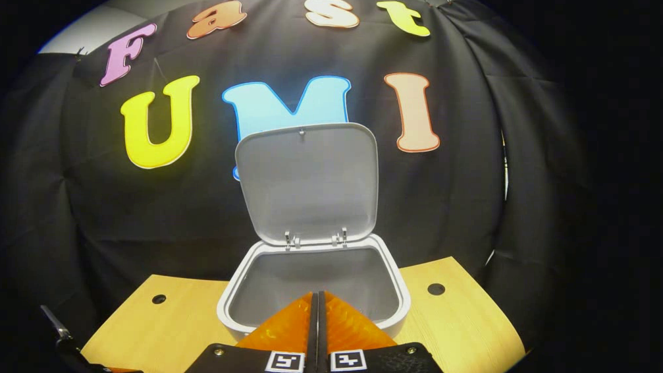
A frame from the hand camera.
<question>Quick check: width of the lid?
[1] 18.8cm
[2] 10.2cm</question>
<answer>1</answer>
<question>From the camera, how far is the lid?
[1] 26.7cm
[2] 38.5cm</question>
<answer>1</answer>
